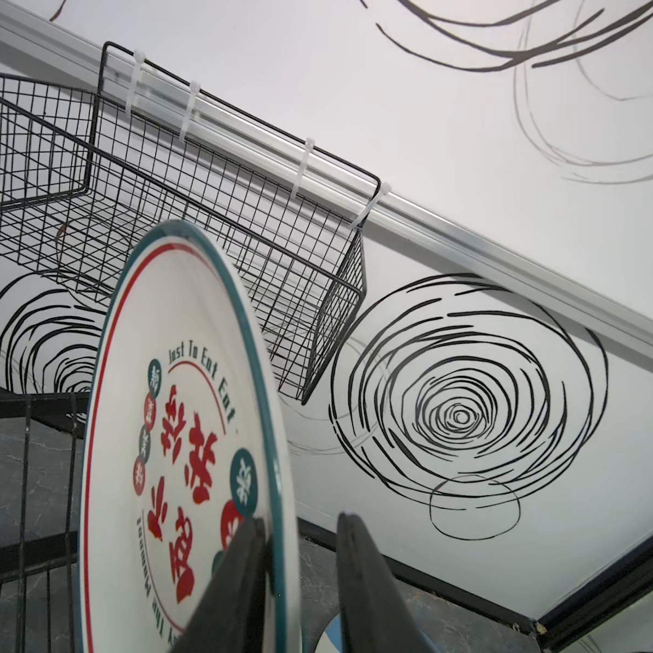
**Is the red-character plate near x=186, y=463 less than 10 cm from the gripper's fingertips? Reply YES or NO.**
YES.

